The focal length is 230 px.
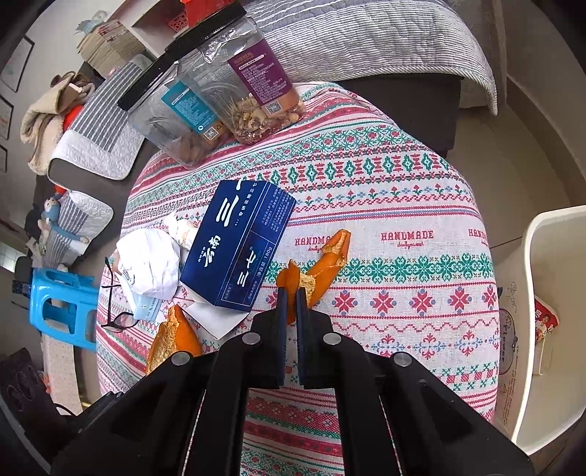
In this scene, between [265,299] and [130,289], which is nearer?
[265,299]

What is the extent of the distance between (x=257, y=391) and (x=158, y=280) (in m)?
0.144

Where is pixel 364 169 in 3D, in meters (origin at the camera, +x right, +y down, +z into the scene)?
(0.063, -0.061, 0.185)

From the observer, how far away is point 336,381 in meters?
0.063

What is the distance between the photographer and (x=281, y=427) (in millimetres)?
138

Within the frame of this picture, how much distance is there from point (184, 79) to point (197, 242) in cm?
17.3

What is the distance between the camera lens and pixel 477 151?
1.221ft

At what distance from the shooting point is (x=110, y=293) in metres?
0.313

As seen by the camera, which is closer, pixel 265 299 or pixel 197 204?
pixel 265 299

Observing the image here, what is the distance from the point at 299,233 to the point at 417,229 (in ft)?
0.317

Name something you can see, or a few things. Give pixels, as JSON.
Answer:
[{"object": "blue stool", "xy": [62, 304]}, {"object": "white bin", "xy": [542, 293]}]

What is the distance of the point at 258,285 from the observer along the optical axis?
185 mm

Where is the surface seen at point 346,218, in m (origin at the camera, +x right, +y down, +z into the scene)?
(0.043, -0.016, 0.177)

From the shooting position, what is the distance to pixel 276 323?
92mm

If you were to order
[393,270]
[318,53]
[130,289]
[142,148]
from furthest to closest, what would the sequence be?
[142,148] → [130,289] → [318,53] → [393,270]

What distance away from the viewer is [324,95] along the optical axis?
0.236 m

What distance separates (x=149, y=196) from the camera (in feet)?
1.082

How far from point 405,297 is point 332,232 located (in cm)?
7.6
